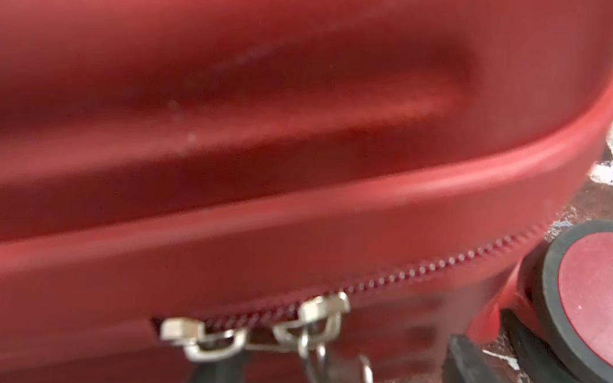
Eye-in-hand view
Operator: Tell me the distance from the viewpoint to the point at (96, 139). (Unit: millimeters)
Robot: About 54 mm.
Operator: Roughly how far is the point at (465, 342) from the point at (96, 139) in the actual scene in millimeters?
Robot: About 83 mm.
Operator: Camera-wise, the point at (309, 313) or the point at (560, 330), which is closer?
Robot: The point at (309, 313).
Operator: From where the camera stands, is the point at (52, 108) or the point at (585, 262) closer?
Robot: The point at (52, 108).
Operator: Is the point at (223, 160) or is the point at (465, 342) the farther one from the camera?
Robot: The point at (465, 342).
